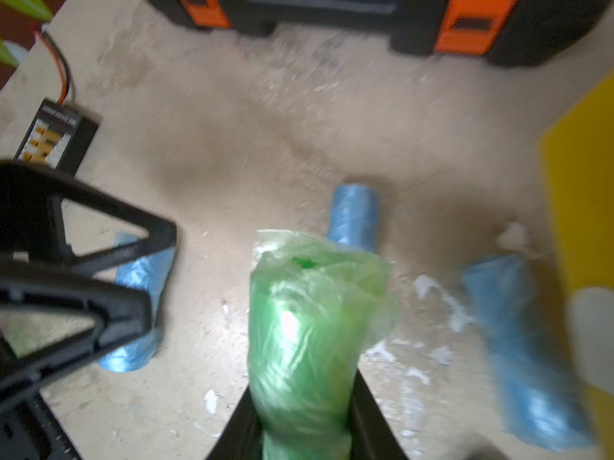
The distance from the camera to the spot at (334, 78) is 24.3 cm.
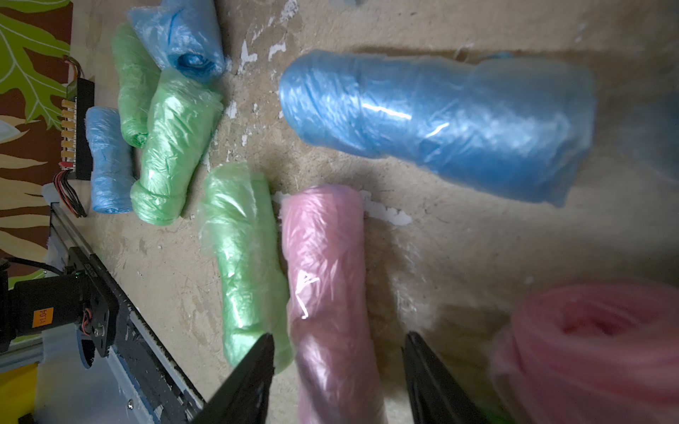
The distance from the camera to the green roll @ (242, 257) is 12.7 cm.
